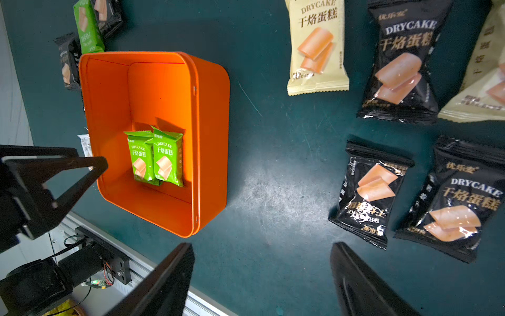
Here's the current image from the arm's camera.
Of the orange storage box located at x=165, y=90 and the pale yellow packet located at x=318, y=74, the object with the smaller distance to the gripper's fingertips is the pale yellow packet.
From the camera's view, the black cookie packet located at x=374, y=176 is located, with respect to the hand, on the right.
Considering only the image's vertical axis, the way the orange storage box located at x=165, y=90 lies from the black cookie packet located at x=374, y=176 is up.
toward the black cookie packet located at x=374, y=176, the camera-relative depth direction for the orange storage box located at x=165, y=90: closer
